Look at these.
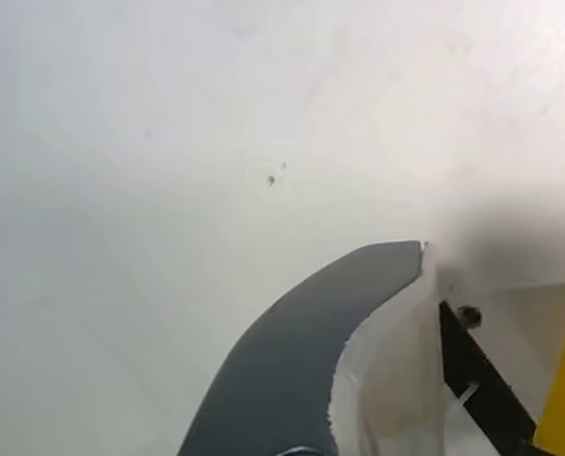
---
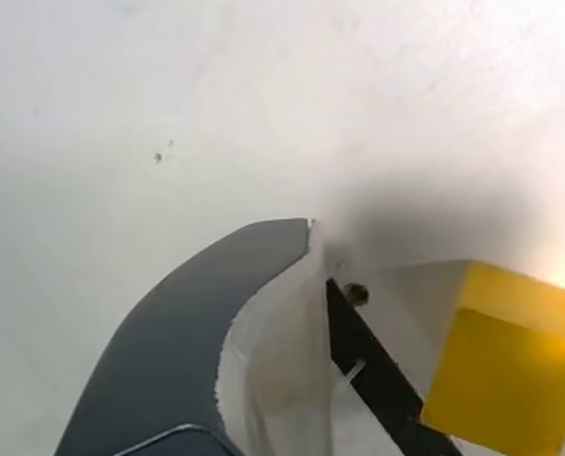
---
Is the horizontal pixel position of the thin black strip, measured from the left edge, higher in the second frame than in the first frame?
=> no
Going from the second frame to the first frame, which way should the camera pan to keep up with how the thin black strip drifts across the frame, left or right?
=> right
